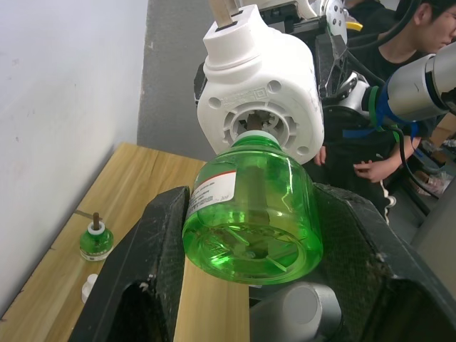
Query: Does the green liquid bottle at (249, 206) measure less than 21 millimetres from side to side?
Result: No.
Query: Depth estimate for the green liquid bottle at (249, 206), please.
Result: 76 millimetres.
